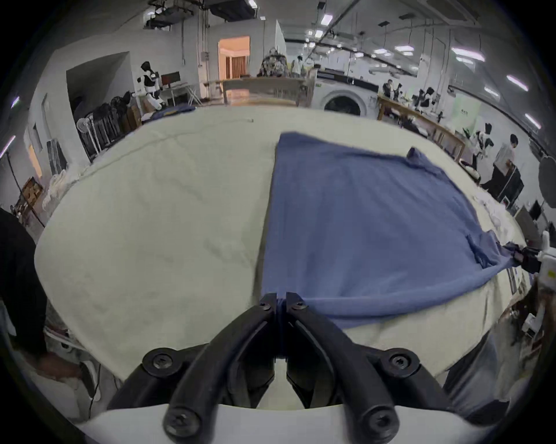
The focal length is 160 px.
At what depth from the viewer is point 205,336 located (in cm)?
13.6

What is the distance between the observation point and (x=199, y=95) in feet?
13.244

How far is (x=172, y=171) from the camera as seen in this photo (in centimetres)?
30.4

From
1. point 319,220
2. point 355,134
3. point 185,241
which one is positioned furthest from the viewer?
point 355,134

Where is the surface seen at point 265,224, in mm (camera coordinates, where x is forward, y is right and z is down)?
(233, -18, 3)

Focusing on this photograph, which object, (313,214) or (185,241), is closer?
(185,241)

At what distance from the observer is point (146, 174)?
29.6cm

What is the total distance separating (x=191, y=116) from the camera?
0.609m

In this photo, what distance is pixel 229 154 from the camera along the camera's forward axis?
0.352 meters

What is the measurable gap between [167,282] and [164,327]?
0.057 m

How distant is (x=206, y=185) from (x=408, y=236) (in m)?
0.375

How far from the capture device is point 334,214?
0.821 feet

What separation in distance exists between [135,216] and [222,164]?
20.4 cm

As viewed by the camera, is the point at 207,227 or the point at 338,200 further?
the point at 338,200

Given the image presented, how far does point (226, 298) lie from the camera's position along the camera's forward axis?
0.541 ft

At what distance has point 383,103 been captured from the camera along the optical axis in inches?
42.26

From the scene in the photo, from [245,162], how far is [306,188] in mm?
145

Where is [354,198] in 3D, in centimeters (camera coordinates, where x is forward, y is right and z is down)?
(28.0, 13.9, -4.4)

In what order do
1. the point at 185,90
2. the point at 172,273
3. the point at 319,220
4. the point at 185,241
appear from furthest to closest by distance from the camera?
1. the point at 185,90
2. the point at 319,220
3. the point at 185,241
4. the point at 172,273

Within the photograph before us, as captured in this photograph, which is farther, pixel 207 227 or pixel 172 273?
pixel 207 227

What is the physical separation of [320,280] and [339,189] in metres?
0.183

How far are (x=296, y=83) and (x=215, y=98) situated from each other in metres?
4.896

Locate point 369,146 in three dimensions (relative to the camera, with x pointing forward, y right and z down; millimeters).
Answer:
(458, 305, -252)
